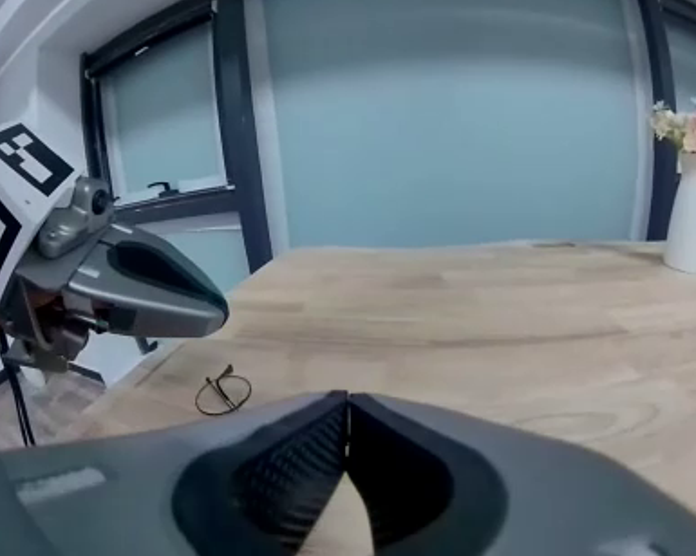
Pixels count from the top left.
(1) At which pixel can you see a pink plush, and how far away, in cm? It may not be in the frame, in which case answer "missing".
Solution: missing
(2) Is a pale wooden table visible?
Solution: yes
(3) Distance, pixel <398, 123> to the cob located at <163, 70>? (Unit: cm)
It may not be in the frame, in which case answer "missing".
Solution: missing
